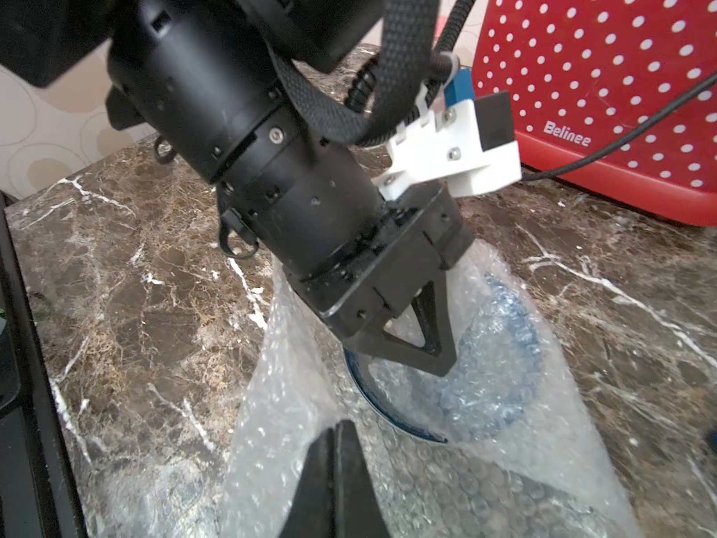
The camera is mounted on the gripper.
the surface at (300,226) depth (from camera) = 4.6 inches
the surface at (145,223)-the surface at (131,366) closer to camera = The surface at (131,366)
est. distance the surface at (131,366) to the surface at (145,223) = 7.3 inches
